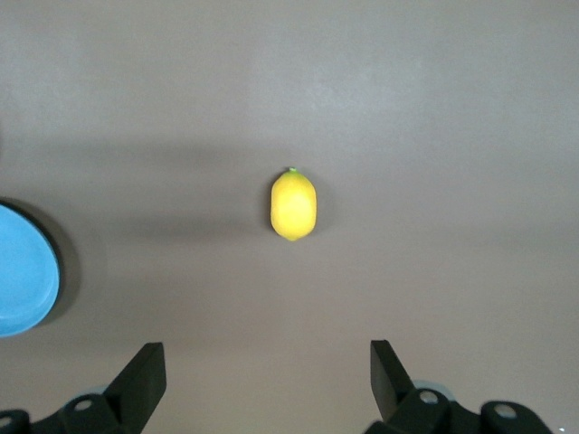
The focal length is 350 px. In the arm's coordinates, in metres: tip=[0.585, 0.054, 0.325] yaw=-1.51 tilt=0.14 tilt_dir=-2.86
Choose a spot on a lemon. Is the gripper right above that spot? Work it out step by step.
Lemon: at (294, 206)
Spot straight below the gripper: (273, 210)
Offset right in the picture ≈ 0.025 m
Offset up in the picture ≈ 0.006 m
Picture right, in the arm's axes = (cos(yaw), sin(yaw)) = (cos(-1.51), sin(-1.51)) = (0.061, -0.998)
Picture up, in the arm's axes = (-sin(yaw), cos(yaw)) = (0.998, 0.061)
Move = offset right · picture right + offset up · picture up = 0.025 · (0.061, -0.998) + 0.006 · (0.998, 0.061) = (0.008, -0.025) m
Goal = tip + move = (0.585, 0.054) + (0.008, -0.025) = (0.593, 0.029) m
Length of the move = √(0.008² + (-0.025)²) = 0.026 m
Lined up (within 0.02 m)? 0.026 ≥ 0.02, so no
